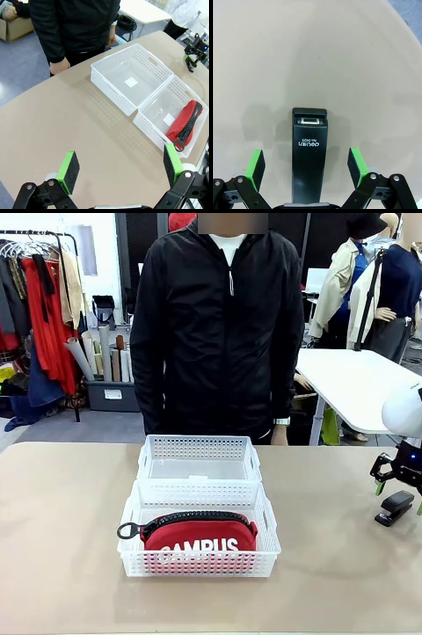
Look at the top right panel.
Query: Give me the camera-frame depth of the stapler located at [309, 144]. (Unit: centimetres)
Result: The camera is 12.4 cm from the stapler located at [309, 144].
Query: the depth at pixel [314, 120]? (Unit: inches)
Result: Approximately 5.3 in.
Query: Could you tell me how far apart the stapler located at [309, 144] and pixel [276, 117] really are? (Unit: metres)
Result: Just about 0.048 m.
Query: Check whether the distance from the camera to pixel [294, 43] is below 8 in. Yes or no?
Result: Yes
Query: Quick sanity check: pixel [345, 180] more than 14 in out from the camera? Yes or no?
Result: No
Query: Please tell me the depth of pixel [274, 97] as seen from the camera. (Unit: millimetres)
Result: I'd estimate 144 mm.
